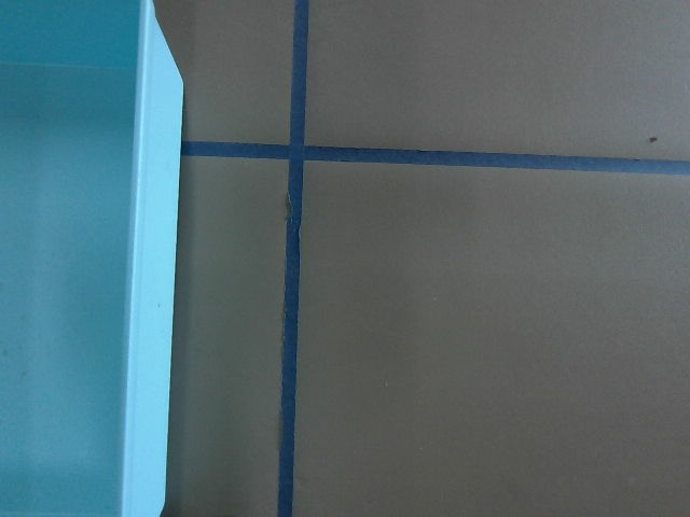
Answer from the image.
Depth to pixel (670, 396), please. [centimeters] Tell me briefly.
Somewhere near 36.2cm.
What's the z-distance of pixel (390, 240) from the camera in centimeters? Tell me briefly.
Maybe 35.4cm.
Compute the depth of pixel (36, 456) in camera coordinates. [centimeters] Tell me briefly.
About 33.3cm.
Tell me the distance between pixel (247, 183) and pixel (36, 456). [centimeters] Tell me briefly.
23.2cm
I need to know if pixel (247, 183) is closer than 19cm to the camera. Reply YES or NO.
NO
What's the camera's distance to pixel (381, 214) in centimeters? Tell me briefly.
Roughly 35.4cm from the viewpoint.
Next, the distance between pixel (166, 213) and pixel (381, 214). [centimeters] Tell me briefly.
Straight line: 14.4cm.
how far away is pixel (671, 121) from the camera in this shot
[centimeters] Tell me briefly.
Looks like 36.8cm.
